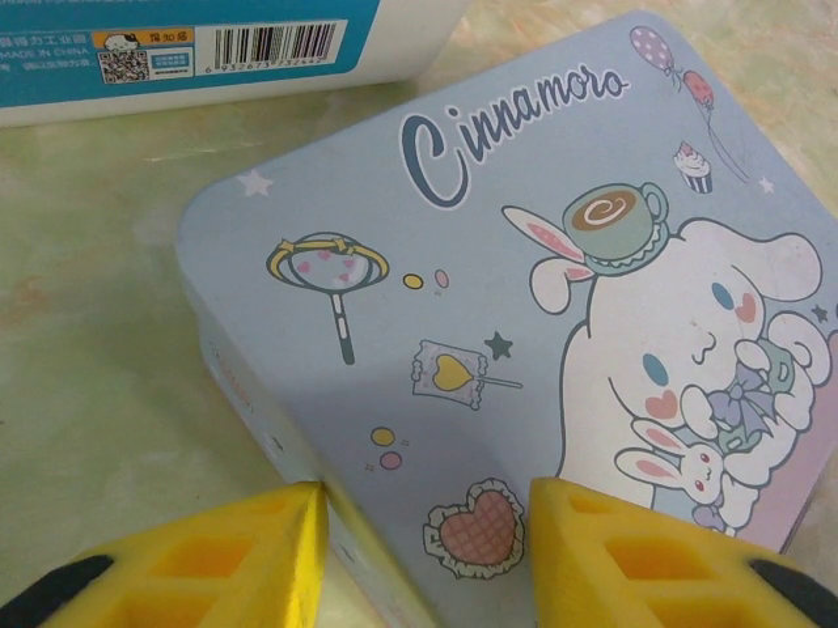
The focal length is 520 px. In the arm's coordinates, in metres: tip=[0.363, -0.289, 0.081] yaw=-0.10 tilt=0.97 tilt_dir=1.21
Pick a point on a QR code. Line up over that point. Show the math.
QR code: pixel (122, 64)
Going straight down, the gripper lands at: (424, 474)
Offset right in the picture ~ -0.080 m
Offset up in the picture ~ 0.110 m
Picture right, in the arm's axes = (cos(yaw), sin(yaw)) = (cos(-0.10), sin(-0.10)) = (0.995, -0.100)
Picture up, in the arm's axes = (-sin(yaw), cos(yaw)) = (0.100, 0.995)
Move = offset right * picture right + offset up * picture up = -0.080 * (0.995, -0.100) + 0.110 * (0.100, 0.995) = (-0.069, 0.117) m
Target = tip + move = (0.363, -0.289) + (-0.069, 0.117) = (0.294, -0.172) m
Length of the move = sqrt((-0.069)**2 + 0.117**2) = 0.136 m
Lined up to begin with (within 0.02 m)? 0.136 >= 0.02, so no
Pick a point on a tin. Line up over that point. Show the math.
Tin: pixel (393, 314)
Going straight down, the gripper lands at: (424, 474)
Offset right in the picture ~ -0.009 m
Offset up in the picture ~ 0.028 m
Picture right, in the arm's axes = (cos(yaw), sin(yaw)) = (cos(-0.10), sin(-0.10)) = (0.995, -0.100)
Picture up, in the arm's axes = (-sin(yaw), cos(yaw)) = (0.100, 0.995)
Move = offset right * picture right + offset up * picture up = -0.009 * (0.995, -0.100) + 0.028 * (0.100, 0.995) = (-0.006, 0.029) m
Target = tip + move = (0.363, -0.289) + (-0.006, 0.029) = (0.357, -0.260) m
Length of the move = sqrt((-0.006)**2 + 0.029**2) = 0.030 m
Lined up to begin with (within 0.02 m)? 0.030 >= 0.02, so no
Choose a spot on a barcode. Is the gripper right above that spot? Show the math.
Barcode: pixel (274, 35)
Going straight down, the gripper lands at: (424, 474)
Offset right in the picture ~ -0.041 m
Offset up in the picture ~ 0.130 m
Picture right, in the arm's axes = (cos(yaw), sin(yaw)) = (cos(-0.10), sin(-0.10)) = (0.995, -0.100)
Picture up, in the arm's axes = (-sin(yaw), cos(yaw)) = (0.100, 0.995)
Move = offset right * picture right + offset up * picture up = -0.041 * (0.995, -0.100) + 0.130 * (0.100, 0.995) = (-0.028, 0.133) m
Target = tip + move = (0.363, -0.289) + (-0.028, 0.133) = (0.335, -0.156) m
Length of the move = sqrt((-0.028)**2 + 0.133**2) = 0.136 m
Lined up (within 0.02 m)? 0.136 >= 0.02, so no
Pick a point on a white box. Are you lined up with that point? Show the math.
White box: pixel (406, 60)
Going straight down, the gripper lands at: (424, 474)
Offset right in the picture ~ 0.006 m (measured in the arm's xy plane; from this camera angle, the point appears left of the landing spot)
Offset up in the picture ~ 0.158 m
Picture right, in the arm's axes = (cos(yaw), sin(yaw)) = (cos(-0.10), sin(-0.10)) = (0.995, -0.100)
Picture up, in the arm's axes = (-sin(yaw), cos(yaw)) = (0.100, 0.995)
Move = offset right * picture right + offset up * picture up = 0.006 * (0.995, -0.100) + 0.158 * (0.100, 0.995) = (0.022, 0.157) m
Target = tip + move = (0.363, -0.289) + (0.022, 0.157) = (0.385, -0.132) m
Length of the move = sqrt(0.022**2 + 0.157**2) = 0.159 m
Lined up (within 0.02 m)? 0.159 >= 0.02, so no
